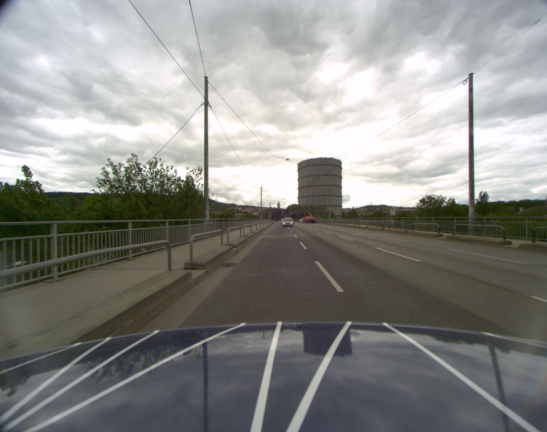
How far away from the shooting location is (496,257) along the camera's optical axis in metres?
7.49

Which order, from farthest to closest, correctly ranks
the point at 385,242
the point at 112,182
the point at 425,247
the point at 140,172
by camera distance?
the point at 140,172 → the point at 112,182 → the point at 385,242 → the point at 425,247

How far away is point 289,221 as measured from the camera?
3648cm

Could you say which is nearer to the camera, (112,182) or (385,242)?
(385,242)

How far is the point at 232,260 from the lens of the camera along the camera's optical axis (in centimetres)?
823

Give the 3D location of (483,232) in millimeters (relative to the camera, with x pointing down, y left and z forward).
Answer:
(1138, -14450, 13548)

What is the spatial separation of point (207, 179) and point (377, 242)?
1233 cm

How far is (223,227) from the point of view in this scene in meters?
17.9

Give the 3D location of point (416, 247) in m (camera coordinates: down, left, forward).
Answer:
(1.57, -7.09, 9.84)

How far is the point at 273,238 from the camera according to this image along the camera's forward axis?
1603 cm

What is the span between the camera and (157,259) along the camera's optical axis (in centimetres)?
771

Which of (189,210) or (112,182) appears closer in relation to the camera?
(112,182)

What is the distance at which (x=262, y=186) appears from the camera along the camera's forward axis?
198 feet

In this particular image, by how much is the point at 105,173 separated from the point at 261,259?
35.8 feet

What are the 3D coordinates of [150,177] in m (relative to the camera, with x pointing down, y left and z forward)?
(-2.44, 7.76, 13.32)

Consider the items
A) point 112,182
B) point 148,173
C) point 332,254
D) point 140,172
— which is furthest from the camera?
point 148,173

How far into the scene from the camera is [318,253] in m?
8.79

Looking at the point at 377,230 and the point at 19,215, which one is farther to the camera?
the point at 377,230

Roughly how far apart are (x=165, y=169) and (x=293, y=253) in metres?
11.1

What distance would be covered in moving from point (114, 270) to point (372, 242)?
38.4 ft

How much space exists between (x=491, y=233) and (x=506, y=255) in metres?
9.63

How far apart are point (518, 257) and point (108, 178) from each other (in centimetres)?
2031

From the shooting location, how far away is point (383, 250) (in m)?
9.12
